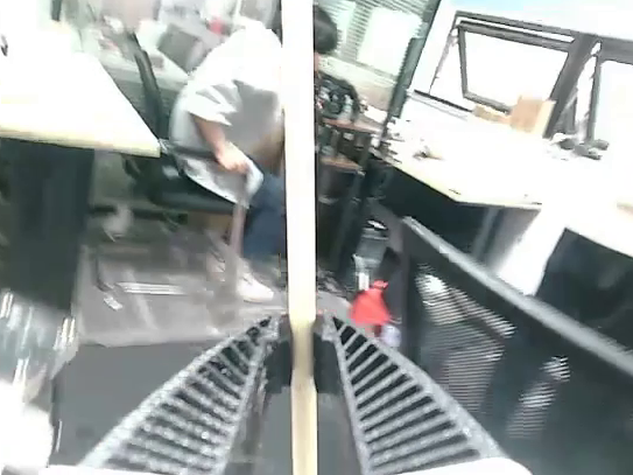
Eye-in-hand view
Quick sanity check: the single wooden chopstick at pixel [300, 128] more than 300 mm out from the camera? Return a boolean.
Answer: false
Check whether the distance from the camera to the spot at [105, 28] is below 4000 mm. Return a boolean.
Answer: true
Roughly how far is the single wooden chopstick at pixel [300, 128] from the spot at [351, 428] in the actual scene?
Answer: 70 mm
